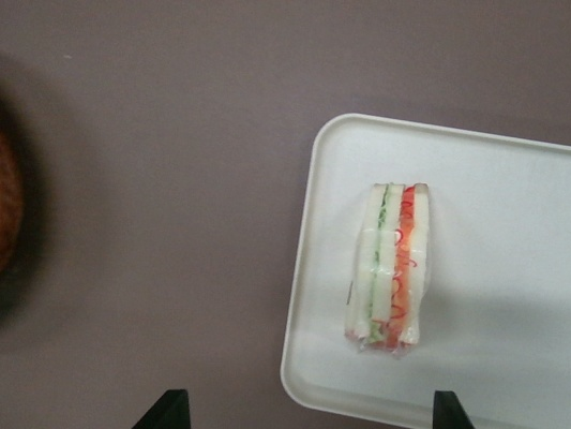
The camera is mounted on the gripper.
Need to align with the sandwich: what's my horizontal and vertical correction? Translate 0.045 m right and 0.025 m up.
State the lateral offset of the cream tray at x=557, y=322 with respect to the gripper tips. Just about 0.198 m right.
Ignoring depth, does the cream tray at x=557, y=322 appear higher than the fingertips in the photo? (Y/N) Y.
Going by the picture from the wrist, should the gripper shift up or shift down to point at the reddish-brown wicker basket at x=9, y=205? Direction: up.
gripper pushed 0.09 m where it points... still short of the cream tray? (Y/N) Y
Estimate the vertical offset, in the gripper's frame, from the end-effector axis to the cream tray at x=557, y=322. Move 0.032 m down.
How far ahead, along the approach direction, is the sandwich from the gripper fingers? About 0.140 m, forward only.
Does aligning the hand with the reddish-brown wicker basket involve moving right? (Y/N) N
